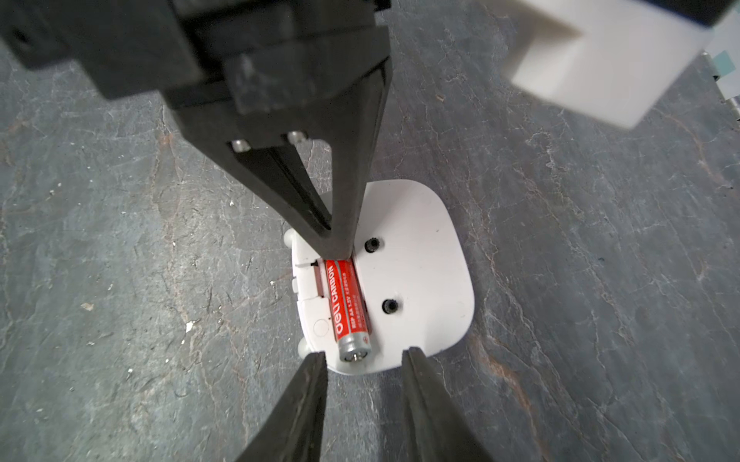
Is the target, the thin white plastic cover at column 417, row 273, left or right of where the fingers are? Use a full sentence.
Relative to the end effector, the thin white plastic cover at column 417, row 273 falls on the right.
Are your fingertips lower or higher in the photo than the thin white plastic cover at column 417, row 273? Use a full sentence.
In the photo, the fingertips appear lower than the thin white plastic cover at column 417, row 273.
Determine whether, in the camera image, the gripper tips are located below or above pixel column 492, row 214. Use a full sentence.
The gripper tips appear below pixel column 492, row 214 in the camera image.
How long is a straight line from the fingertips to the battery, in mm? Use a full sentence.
The gap from the gripper tips to the battery is around 35 millimeters.
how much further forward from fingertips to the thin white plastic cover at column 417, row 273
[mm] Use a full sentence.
The forward distance from the fingertips along the approach axis to the thin white plastic cover at column 417, row 273 is 56 millimeters.
